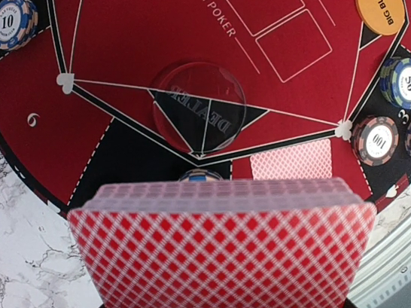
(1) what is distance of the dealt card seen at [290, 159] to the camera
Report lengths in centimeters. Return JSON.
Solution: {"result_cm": 17.9}
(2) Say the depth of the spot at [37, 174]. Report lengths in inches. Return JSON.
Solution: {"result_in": 7.2}
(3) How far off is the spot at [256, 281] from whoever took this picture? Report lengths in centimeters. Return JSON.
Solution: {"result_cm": 4.7}
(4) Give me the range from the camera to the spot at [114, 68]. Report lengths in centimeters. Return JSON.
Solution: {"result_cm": 15.9}
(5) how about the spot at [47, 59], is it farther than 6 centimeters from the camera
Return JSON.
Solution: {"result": true}
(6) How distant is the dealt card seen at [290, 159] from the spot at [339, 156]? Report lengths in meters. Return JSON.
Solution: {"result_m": 0.042}
